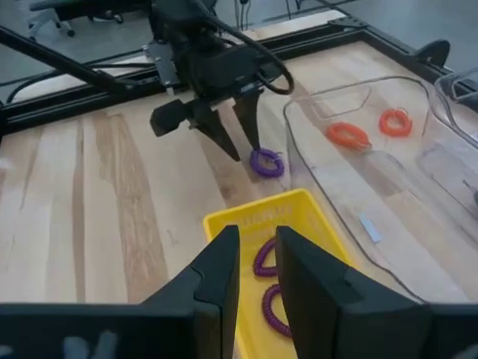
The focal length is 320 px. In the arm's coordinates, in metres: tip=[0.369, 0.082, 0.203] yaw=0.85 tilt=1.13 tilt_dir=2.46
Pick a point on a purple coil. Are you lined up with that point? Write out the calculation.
Purple coil: at (261, 154)
Going straight down, the gripper lands: below the image
Offset right in the image ≈ 0.019 m
Offset up in the image ≈ 0.284 m
Image right, in the arm's axes = (cos(yaw), sin(yaw)) = (cos(0.85), sin(0.85)) = (0.660, 0.751)
Image up, in the arm's axes = (-sin(yaw), cos(yaw)) = (-0.751, 0.660)
Move = offset right × image right + offset up × image up = 0.019 × (0.660, 0.751) + 0.284 × (-0.751, 0.660) = (-0.201, 0.202) m
Target = tip + move = (0.369, 0.082) + (-0.201, 0.202) = (0.168, 0.284) m
Length of the move = √((-0.201)² + 0.202²) = 0.285 m
Lined up (within 0.02 m)? 0.285 ≥ 0.02, so no
